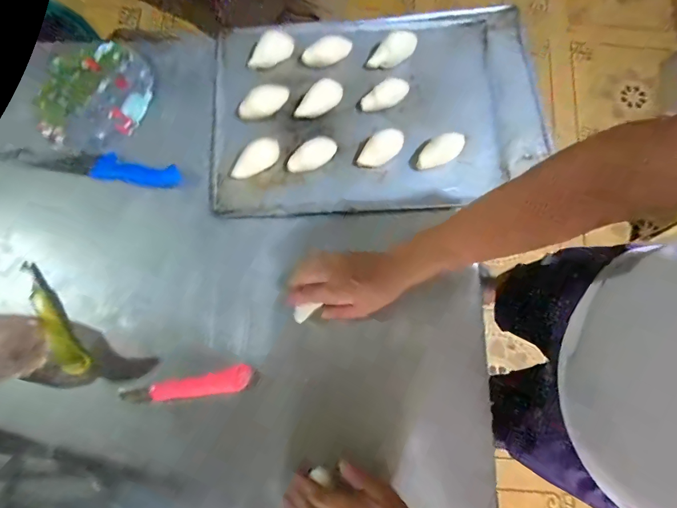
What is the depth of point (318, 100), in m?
0.548
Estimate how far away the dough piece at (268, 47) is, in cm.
57.8
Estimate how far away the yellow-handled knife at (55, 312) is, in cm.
51.6
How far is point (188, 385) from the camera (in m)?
0.491
